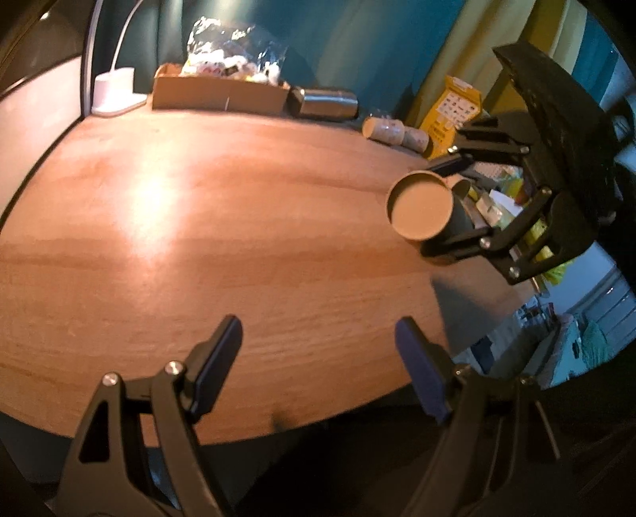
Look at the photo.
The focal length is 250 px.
What's the depth to the yellow packet near (449, 115) (cm)? Digits only.
51.1
Would the wooden table near (199, 239) be farther from the viewpoint than the cardboard box near (219, 96)?
No
Given the spot at pixel (453, 290) and the metal tin near (324, 104), return the one farther from the camera.
metal tin near (324, 104)
